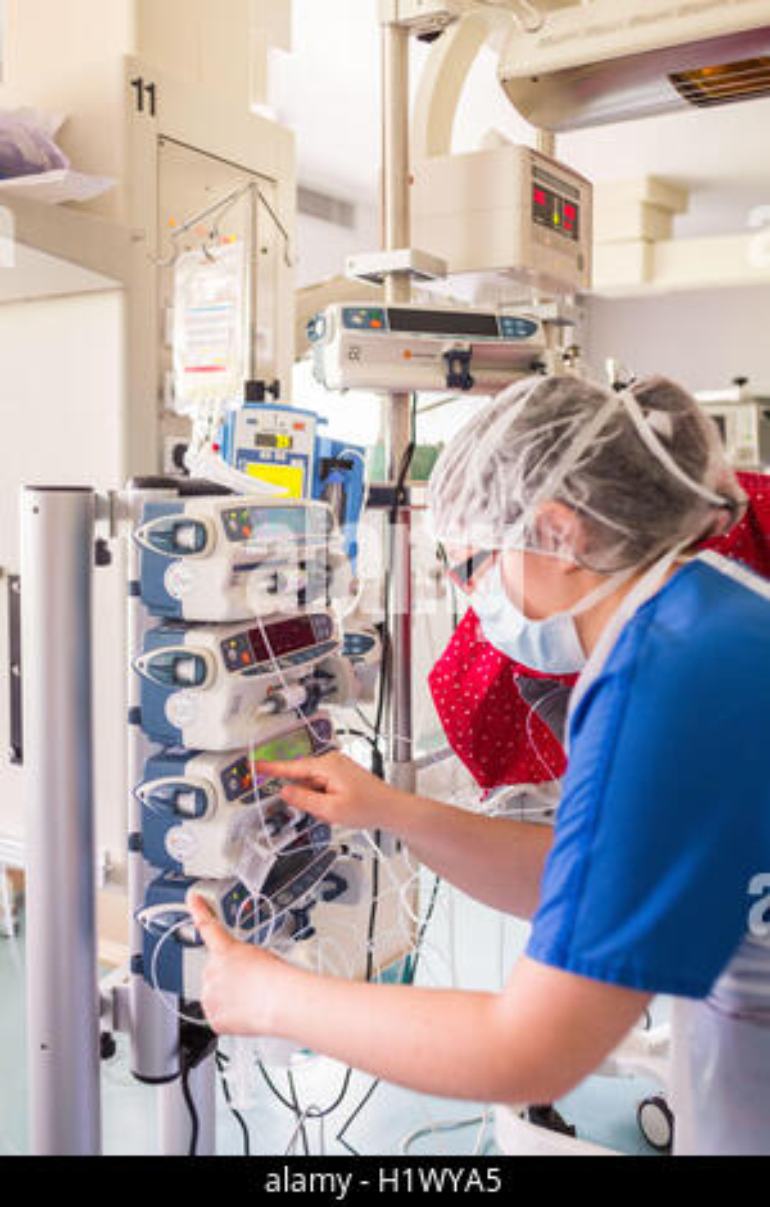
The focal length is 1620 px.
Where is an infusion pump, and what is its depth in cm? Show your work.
Pixel: (424, 347)
Edges: (311, 345), (545, 350)
Span in pixels = sqrt((545 - 311)^2 + (350 - 345)^2) = 234 px
Real span ≈ 29.0 cm
Depth = focal length * real span / span in pixels = 1620 * 29.0 / 234 = 200.8 cm
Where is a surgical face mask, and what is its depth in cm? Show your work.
Pixel: (535, 635)
Edges: (473, 609), (578, 638)
Span in pixels = sqrt((578 - 473)^2 + (638 - 609)^2) = 109 px
Real span ≈ 10.2 cm
Depth = focal length * real span / span in pixels = 1620 * 10.2 / 109 = 151.6 cm
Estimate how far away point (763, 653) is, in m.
1.326
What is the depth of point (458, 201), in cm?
218.5
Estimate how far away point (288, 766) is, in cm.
161.8
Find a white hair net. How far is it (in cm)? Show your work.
Pixel: (586, 471)
Edges: (432, 478), (730, 471)
Span in pixels = sqrt((730 - 432)^2 + (478 - 471)^2) = 298 px
Real span ≈ 26.5 cm
Depth = focal length * real span / span in pixels = 1620 * 26.5 / 298 = 144.1 cm
